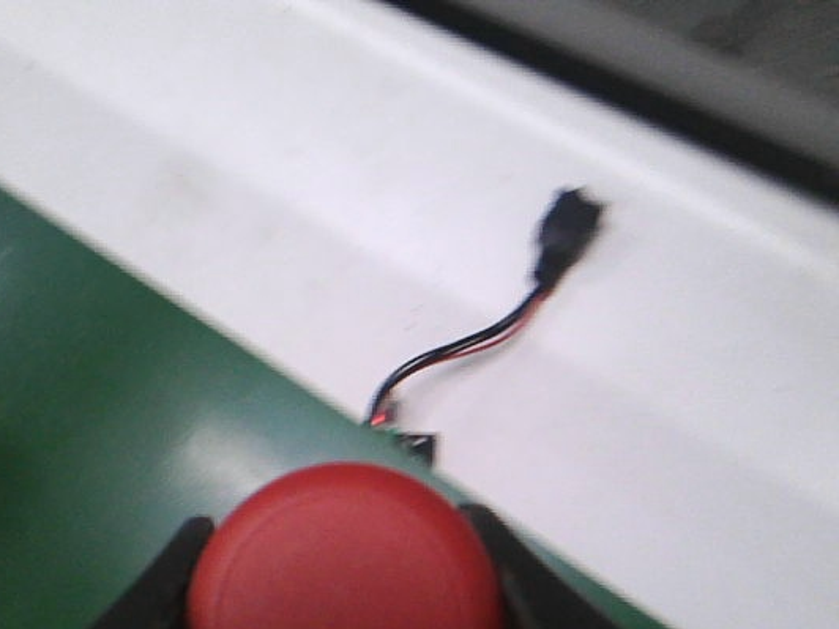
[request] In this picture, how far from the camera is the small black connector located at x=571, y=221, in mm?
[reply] 298
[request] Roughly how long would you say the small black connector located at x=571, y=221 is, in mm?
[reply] 36
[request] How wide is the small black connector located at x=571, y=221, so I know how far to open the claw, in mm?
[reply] 19
